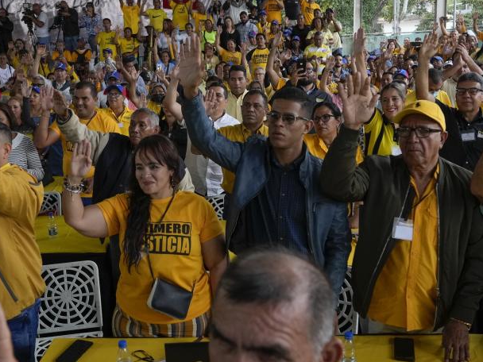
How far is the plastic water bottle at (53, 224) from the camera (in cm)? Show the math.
Edge pixels: (52, 211), (52, 237)
Physical size ≈ 20.1 cm
Size in pixels = 237 - 211 = 26 px
Focal length ≈ 540 px
Distance from the camera = focal length × physical size / size in pixels = 540 × 20.1 / 26 = 417.5 cm
